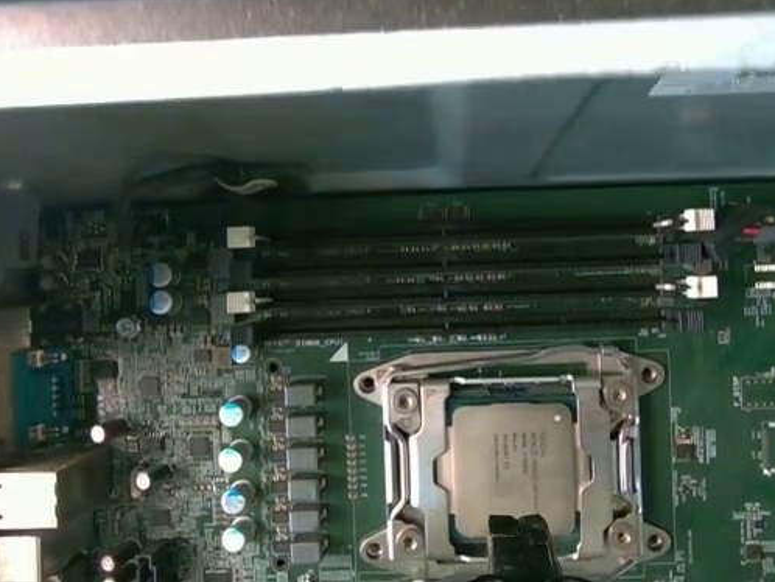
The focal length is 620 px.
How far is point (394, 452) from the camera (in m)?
0.203
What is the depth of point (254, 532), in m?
0.207
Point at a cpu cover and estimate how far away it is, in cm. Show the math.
Pixel: (411, 464)
Opposite edges: (384, 470), (641, 458)
Size in the image = sqrt((641 - 384)^2 + (470 - 458)^2) = 257 px
Actual size ≈ 8.3 cm
Depth = focal length * actual size / size in the image = 620 * 8.3 / 257 = 20.0 cm
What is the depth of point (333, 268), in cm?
20.6
